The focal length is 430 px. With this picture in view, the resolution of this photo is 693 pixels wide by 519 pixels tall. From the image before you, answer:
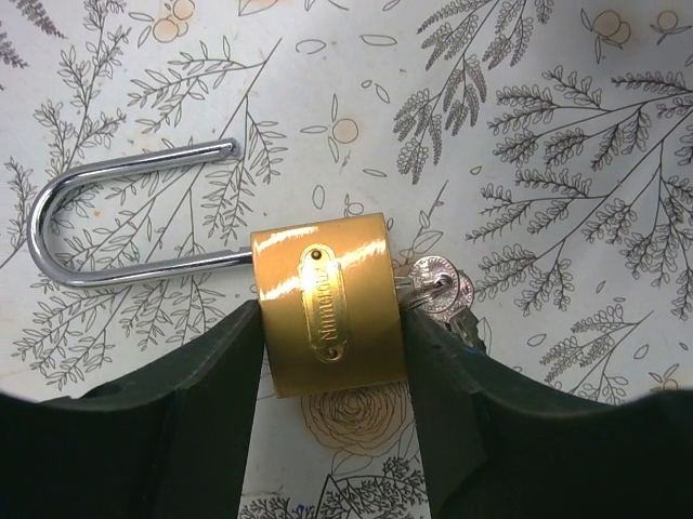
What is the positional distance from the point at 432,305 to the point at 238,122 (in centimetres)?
9.6

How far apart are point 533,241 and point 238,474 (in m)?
0.122

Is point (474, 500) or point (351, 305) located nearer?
point (474, 500)

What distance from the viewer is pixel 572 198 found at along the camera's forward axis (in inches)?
5.88

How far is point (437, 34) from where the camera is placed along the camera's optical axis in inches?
5.94

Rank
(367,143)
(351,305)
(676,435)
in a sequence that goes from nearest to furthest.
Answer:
(676,435) < (351,305) < (367,143)

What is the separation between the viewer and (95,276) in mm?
156

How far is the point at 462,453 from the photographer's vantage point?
78mm

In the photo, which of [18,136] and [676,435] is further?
[18,136]

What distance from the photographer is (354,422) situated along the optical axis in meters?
0.154

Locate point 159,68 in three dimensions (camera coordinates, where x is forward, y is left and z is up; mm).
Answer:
(156, 66, 72)

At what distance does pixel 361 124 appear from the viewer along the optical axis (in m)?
0.153

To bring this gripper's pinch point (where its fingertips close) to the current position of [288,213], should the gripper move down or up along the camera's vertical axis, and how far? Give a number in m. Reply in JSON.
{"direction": "up", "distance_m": 0.036}

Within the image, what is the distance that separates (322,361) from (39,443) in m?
0.095

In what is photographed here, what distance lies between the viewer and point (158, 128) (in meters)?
0.157

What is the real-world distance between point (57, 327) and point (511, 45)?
0.197 m

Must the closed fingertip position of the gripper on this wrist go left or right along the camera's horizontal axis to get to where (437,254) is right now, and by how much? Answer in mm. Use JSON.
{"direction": "right", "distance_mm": 37}

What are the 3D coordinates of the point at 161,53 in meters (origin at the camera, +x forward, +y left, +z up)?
(0.156, 0.065, 0.078)

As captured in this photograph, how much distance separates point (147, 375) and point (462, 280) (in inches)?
4.16

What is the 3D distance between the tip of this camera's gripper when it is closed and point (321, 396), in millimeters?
31

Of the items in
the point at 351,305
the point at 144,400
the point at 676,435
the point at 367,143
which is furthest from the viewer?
the point at 367,143

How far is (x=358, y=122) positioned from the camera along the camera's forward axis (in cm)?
15.3

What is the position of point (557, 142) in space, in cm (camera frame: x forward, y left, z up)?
(14.9, -7.8, 4.3)

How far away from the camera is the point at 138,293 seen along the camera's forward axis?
0.158 m

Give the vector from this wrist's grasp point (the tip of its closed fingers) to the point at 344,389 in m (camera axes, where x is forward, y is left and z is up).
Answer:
(0.005, -0.004, -0.028)

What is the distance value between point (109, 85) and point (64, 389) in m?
0.116

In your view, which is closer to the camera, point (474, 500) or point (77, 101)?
point (474, 500)
